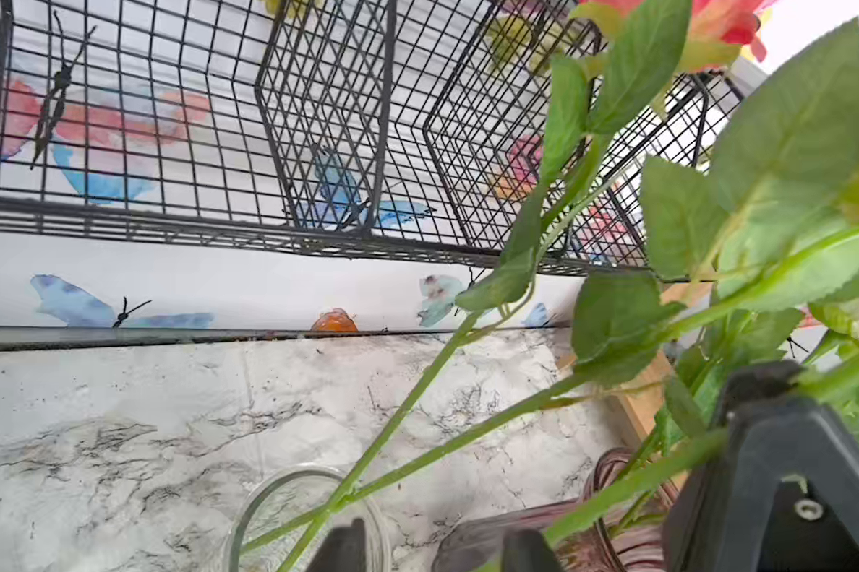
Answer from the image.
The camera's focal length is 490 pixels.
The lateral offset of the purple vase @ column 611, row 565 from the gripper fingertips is 10.9 centimeters right.
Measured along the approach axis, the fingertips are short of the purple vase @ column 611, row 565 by 12.7 centimeters.
